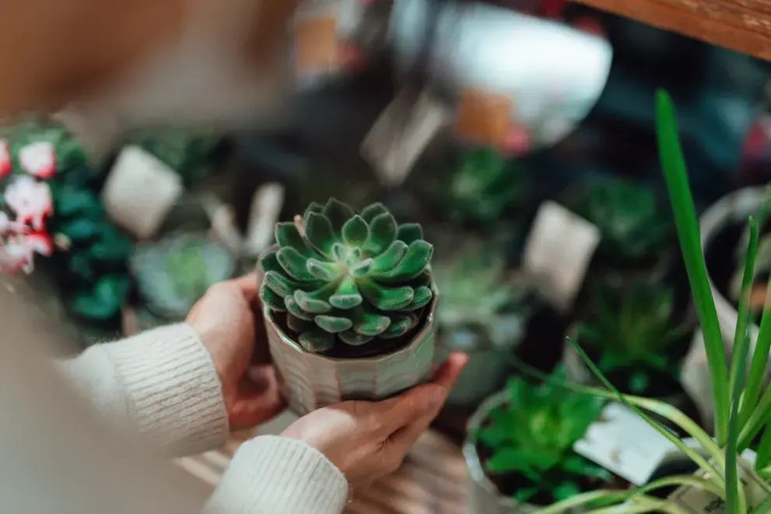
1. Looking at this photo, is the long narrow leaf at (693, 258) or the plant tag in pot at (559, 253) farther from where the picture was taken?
Between the long narrow leaf at (693, 258) and the plant tag in pot at (559, 253), the greater distance from the camera belongs to the plant tag in pot.
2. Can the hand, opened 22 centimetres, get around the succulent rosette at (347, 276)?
yes
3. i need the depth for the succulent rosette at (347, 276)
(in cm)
From the viewpoint of this photo, the succulent rosette at (347, 276) is 62.2 centimetres away.
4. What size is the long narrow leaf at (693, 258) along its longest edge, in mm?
End to end, the long narrow leaf at (693, 258) spans about 185 millimetres.
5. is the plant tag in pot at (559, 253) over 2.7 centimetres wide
yes
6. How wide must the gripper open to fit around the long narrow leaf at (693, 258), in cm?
A gripper closing on the long narrow leaf at (693, 258) needs an opening of about 1.0 centimetres.
